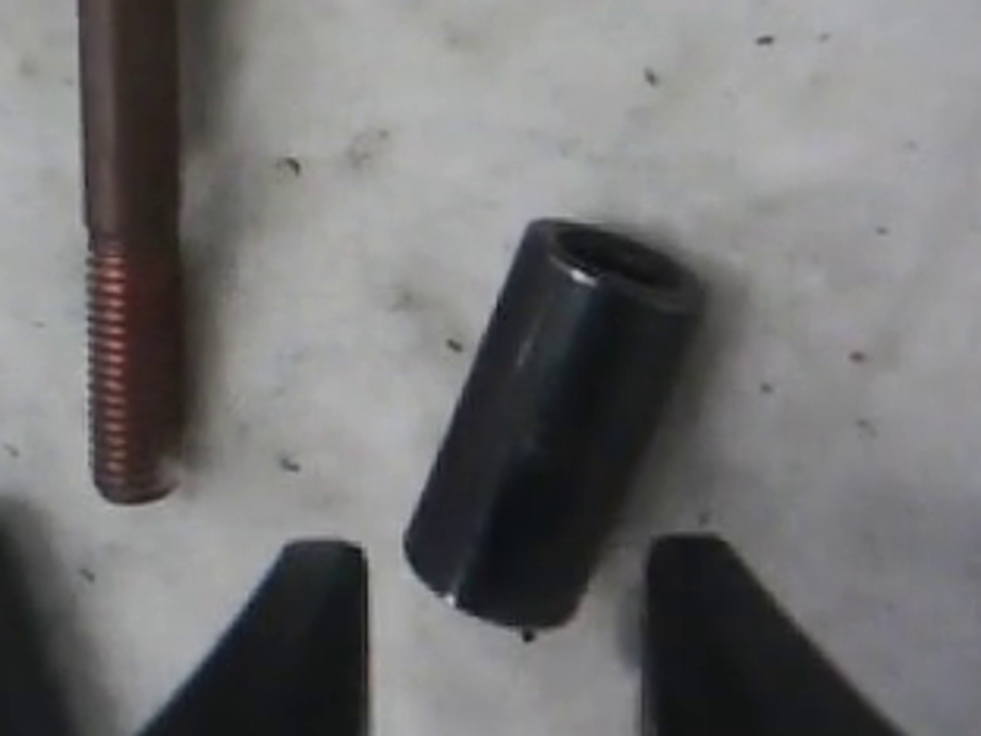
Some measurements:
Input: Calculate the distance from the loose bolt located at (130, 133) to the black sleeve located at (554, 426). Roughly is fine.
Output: It comes to 0.05 m.
